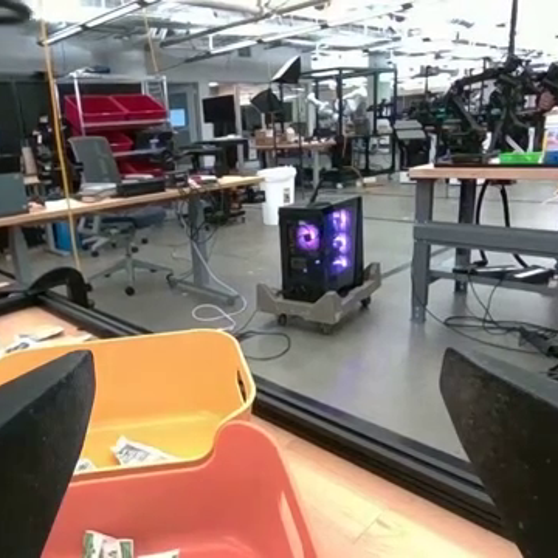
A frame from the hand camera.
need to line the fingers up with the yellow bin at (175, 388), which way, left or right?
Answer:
Left for the yellow bin at (175, 388).
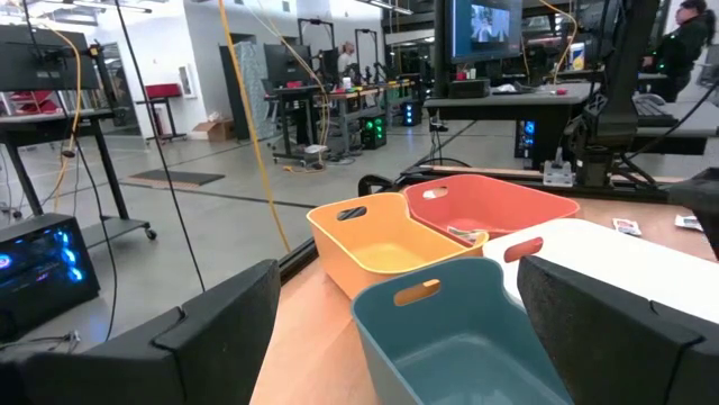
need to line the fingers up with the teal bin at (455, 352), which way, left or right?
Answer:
Right for the teal bin at (455, 352).
